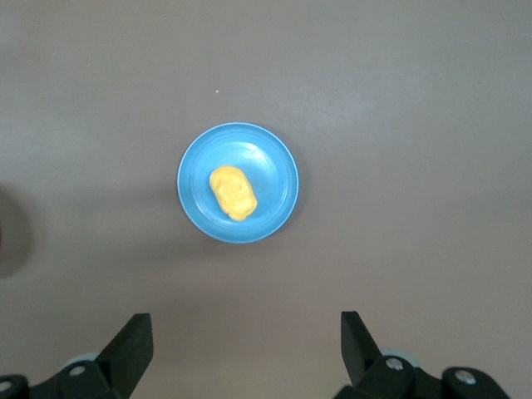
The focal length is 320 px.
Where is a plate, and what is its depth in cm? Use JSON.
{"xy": [269, 179], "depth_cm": 53.7}
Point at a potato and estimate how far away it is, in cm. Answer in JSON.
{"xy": [231, 192], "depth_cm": 50.7}
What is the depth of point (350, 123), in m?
0.526
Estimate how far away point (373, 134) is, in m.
0.529
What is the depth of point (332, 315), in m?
0.588
